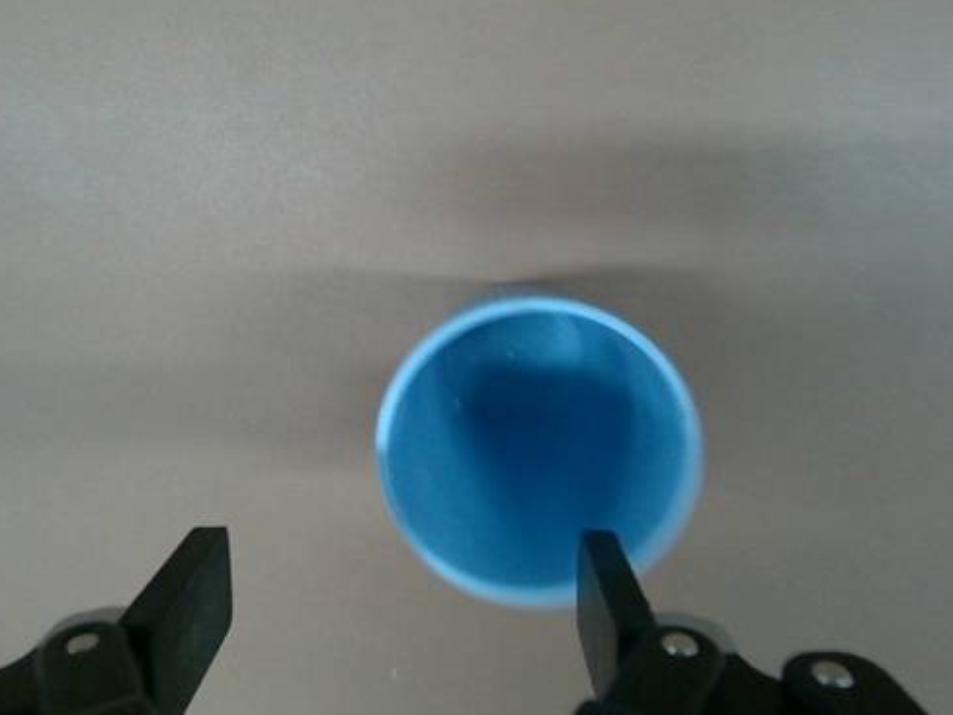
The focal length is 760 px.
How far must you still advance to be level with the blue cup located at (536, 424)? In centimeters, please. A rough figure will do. 11
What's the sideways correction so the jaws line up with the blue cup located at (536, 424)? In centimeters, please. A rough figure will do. right 4
